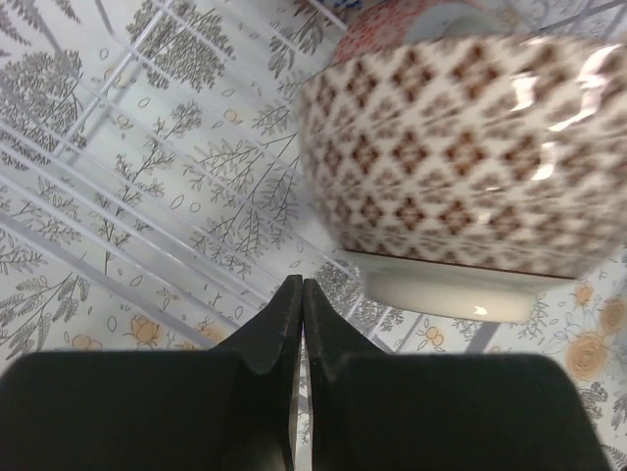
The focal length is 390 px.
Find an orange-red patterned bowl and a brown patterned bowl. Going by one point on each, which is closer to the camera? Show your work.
Orange-red patterned bowl: pixel (387, 34), depth ≈ 19.7 cm
Brown patterned bowl: pixel (460, 147), depth ≈ 8.0 cm
Depths: 8.0 < 19.7
Answer: brown patterned bowl
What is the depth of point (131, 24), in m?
0.228
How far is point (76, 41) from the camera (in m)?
0.223
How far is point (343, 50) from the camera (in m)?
0.220
